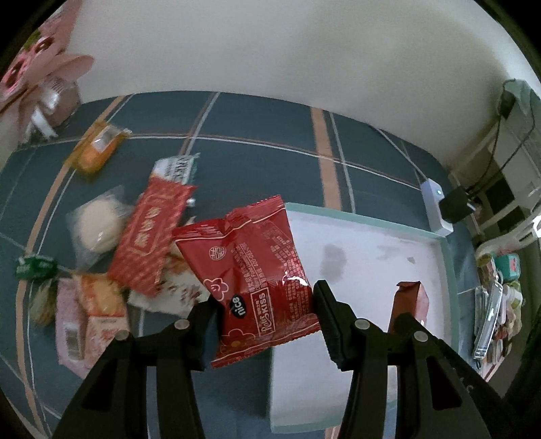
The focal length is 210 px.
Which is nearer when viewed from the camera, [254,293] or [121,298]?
[254,293]

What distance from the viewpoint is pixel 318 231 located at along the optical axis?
0.238 meters

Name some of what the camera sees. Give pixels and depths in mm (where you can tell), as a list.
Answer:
- bright red snack bag (252, 280): 94 mm
- orange packet (98, 150)
- pink bouquet (37, 78)
- pale round bun (98, 226): 155 mm
- blue plaid cloth (264, 159): 277 mm
- long red packet (150, 236): 165 mm

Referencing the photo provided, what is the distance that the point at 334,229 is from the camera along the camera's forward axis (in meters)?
0.243

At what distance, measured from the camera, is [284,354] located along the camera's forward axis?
0.576 ft

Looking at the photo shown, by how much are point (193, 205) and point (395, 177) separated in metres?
0.348

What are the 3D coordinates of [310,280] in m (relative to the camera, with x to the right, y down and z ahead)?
(0.043, 0.051, 0.213)

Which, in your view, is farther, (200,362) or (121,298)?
(121,298)

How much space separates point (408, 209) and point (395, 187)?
4.6cm

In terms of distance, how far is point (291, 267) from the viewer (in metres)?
0.101

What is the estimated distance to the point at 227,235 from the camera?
0.336ft

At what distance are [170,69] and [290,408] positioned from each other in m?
0.560

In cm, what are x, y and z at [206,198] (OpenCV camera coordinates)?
(-7.4, -3.9, 23.3)

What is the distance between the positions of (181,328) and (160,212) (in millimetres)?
136

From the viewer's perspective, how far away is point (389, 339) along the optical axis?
0.217 ft

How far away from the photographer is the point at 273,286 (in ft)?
0.313

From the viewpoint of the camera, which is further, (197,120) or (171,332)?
(197,120)

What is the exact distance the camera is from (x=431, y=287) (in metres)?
0.242
